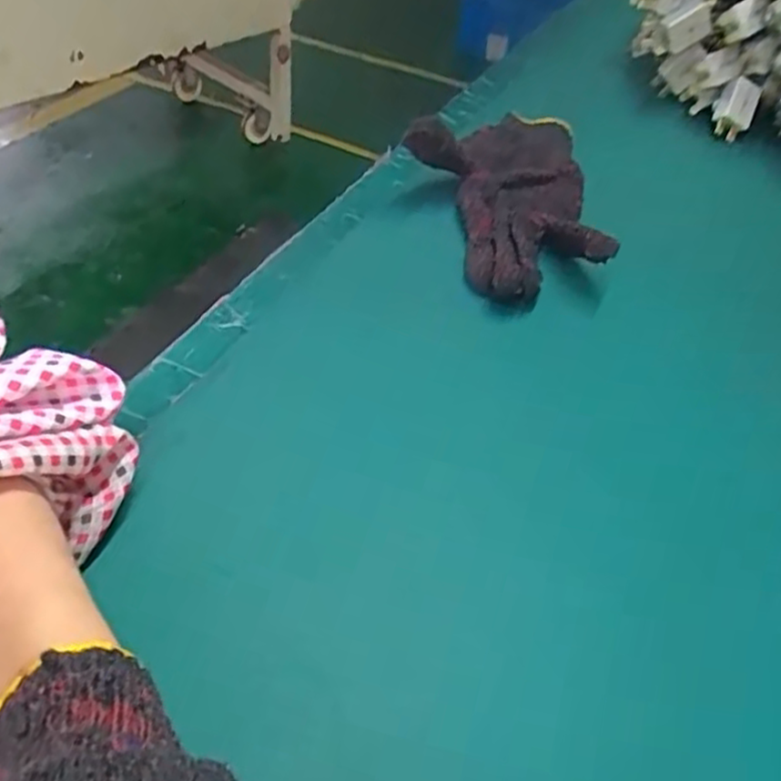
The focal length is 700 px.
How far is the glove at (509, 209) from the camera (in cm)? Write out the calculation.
Opposite edges: (432, 115), (523, 307)
Real span ≈ 15.0 cm
Span in the image = sqrt((523 - 432)^2 + (307 - 115)^2) = 212 px
Depth = focal length * real span / span in the image = 700 * 15.0 / 212 = 49.5 cm
